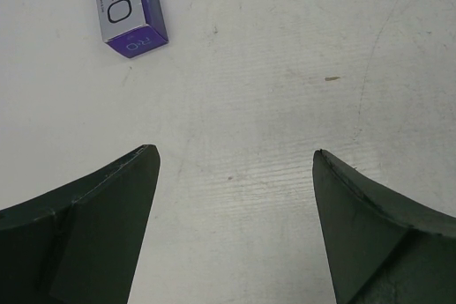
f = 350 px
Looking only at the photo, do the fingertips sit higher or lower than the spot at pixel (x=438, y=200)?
The fingertips are higher in the photo.
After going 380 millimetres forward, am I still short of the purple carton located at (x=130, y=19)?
no
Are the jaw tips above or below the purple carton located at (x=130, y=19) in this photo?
The jaw tips appear below the purple carton located at (x=130, y=19) in the photo.
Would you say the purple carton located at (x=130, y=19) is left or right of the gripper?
I'd say left.
